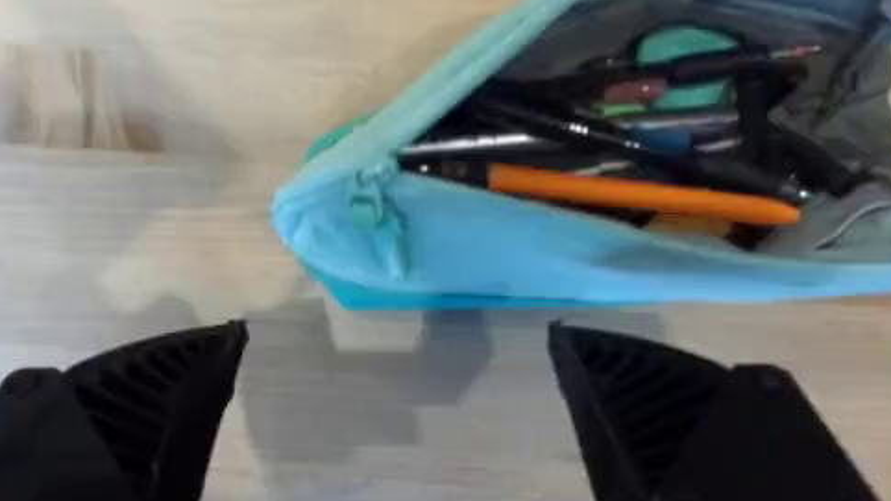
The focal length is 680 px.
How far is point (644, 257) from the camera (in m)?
0.211
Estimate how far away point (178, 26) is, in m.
0.307
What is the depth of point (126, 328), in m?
0.311
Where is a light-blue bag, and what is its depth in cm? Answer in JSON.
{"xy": [605, 233], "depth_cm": 20.5}
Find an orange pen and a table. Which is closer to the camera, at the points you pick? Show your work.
Orange pen: at (642, 193), depth ≈ 25.0 cm
Table: at (15, 178), depth ≈ 31.4 cm
Depths: 25.0 < 31.4
Closer: orange pen
